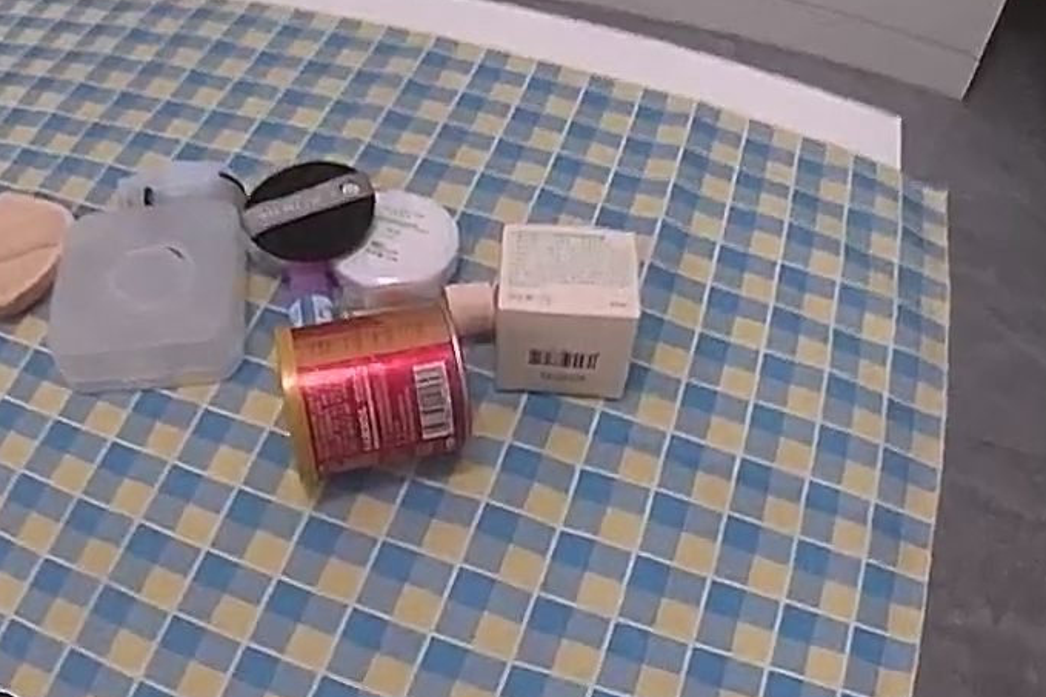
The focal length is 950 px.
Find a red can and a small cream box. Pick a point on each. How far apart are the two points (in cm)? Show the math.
Red can: pixel (373, 391), depth ≈ 31.4 cm
Small cream box: pixel (569, 286), depth ≈ 33.6 cm
Offset in the image plane ≈ 7.9 cm
Depth offset = 33.6 - 31.4 = 2.2 cm
Straight-line distance = √(offset in the image plane² + depth offset²) = √(7.9² + 2.2²) = 8.2 cm
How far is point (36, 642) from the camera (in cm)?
31.9
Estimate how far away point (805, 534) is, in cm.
34.1
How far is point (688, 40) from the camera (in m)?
1.208
